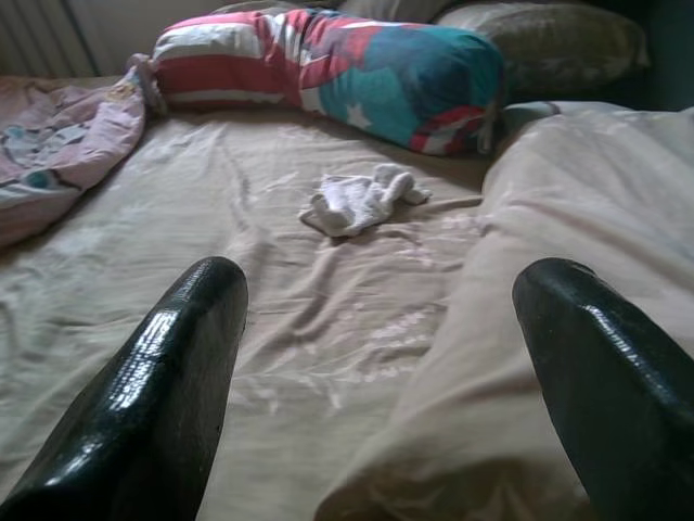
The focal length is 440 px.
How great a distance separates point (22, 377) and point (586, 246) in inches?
21.83

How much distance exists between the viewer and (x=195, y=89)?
98.4 centimetres

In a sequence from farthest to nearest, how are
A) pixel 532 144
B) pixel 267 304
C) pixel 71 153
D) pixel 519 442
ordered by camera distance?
1. pixel 71 153
2. pixel 532 144
3. pixel 267 304
4. pixel 519 442

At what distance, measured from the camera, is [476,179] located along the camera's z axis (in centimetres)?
68.4

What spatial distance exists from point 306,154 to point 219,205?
20.0 cm

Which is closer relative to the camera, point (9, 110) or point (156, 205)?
point (156, 205)

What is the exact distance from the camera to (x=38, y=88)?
1.17 meters

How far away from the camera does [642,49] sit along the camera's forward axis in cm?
81.9

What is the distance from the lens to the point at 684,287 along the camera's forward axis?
313mm

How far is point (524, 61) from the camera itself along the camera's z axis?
0.83m

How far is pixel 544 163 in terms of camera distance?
51.7cm

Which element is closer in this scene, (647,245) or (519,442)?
(519,442)

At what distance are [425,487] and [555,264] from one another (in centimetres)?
20.8

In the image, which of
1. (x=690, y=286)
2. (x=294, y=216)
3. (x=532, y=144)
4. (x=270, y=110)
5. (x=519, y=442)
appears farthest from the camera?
(x=270, y=110)

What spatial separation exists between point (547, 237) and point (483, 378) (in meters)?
0.18

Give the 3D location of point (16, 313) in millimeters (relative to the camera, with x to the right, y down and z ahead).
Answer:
(-397, 62, 514)

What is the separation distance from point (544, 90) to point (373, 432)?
0.79 metres

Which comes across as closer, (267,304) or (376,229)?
(267,304)

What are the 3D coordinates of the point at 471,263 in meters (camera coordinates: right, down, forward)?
(0.121, 0.002, 0.431)

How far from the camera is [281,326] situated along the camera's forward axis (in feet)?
1.54

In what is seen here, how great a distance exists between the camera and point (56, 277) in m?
0.57

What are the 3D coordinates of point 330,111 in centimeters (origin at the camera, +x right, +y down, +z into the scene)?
(-3.8, -29.2, 84.7)

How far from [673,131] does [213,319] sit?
619mm
